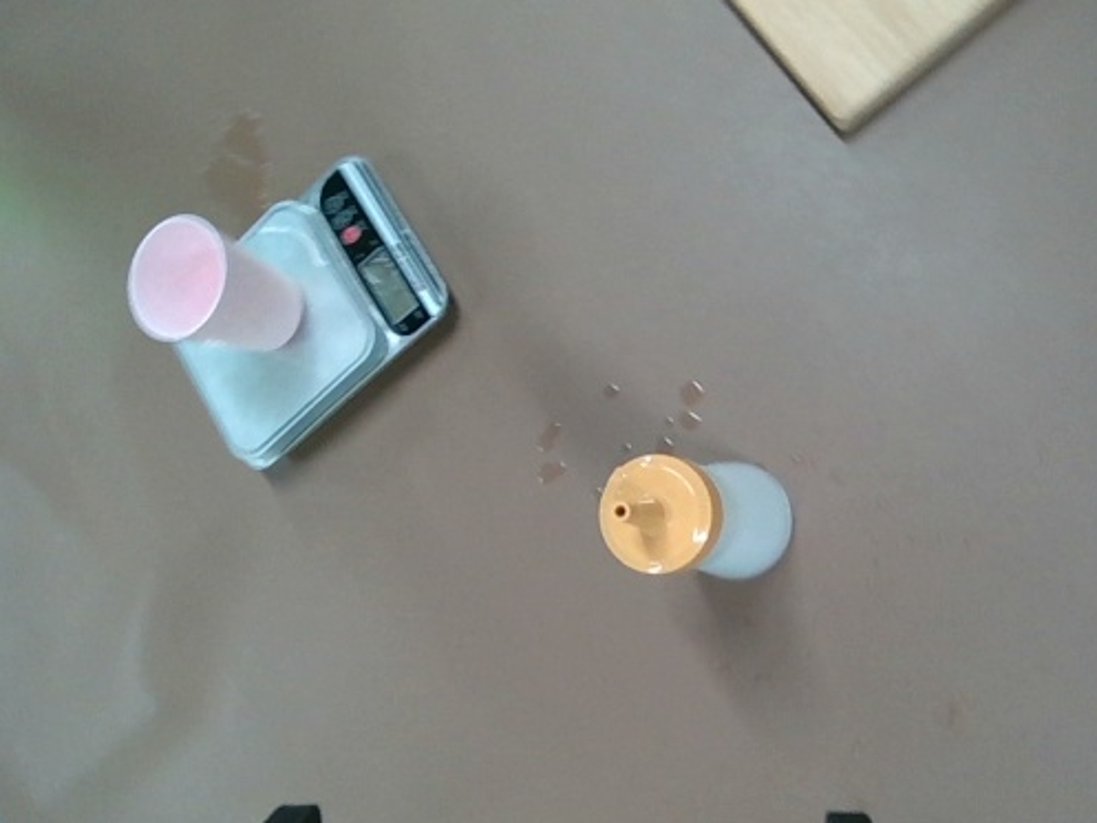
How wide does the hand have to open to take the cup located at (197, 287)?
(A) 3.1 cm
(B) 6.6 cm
(B)
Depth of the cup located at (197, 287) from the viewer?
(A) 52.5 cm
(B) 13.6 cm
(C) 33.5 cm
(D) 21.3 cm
(A)
